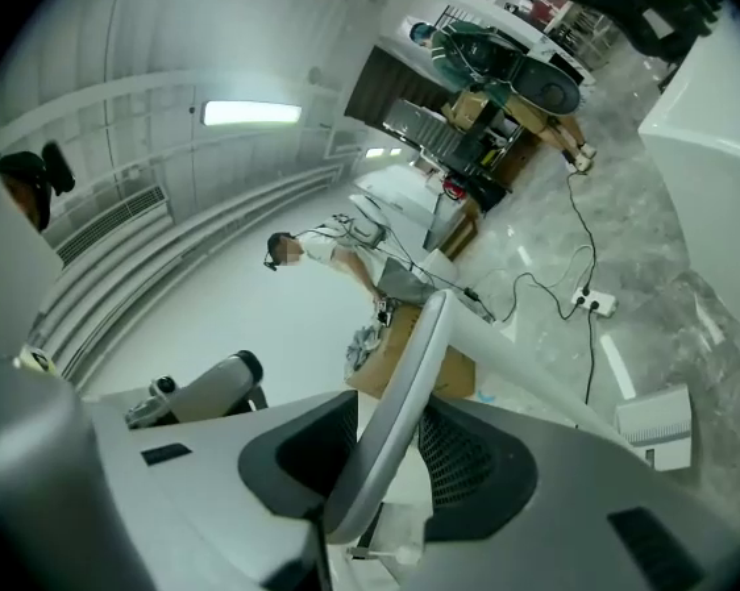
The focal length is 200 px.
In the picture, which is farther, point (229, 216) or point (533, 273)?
point (229, 216)

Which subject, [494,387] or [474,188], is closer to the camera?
[494,387]

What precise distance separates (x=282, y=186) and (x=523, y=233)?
2.863m

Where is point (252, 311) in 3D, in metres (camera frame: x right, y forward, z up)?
(-1.108, 1.747, -0.146)

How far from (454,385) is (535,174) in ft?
7.322

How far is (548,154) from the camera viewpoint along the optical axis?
135.0cm

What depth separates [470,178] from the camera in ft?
7.383

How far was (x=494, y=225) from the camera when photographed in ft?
6.424

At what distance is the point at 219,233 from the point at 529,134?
400.6cm

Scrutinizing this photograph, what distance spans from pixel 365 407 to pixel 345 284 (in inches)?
52.22

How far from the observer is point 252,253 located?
210.3cm

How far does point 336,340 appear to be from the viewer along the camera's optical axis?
1.866 metres

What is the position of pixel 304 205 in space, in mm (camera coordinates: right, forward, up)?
(-1038, 2935, 1400)

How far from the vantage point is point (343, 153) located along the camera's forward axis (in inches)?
125.33

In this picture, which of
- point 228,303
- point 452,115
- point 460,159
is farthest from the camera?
point 460,159

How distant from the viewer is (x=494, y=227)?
1940 mm

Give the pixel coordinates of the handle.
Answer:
[406, 383]

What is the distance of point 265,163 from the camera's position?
7.147ft
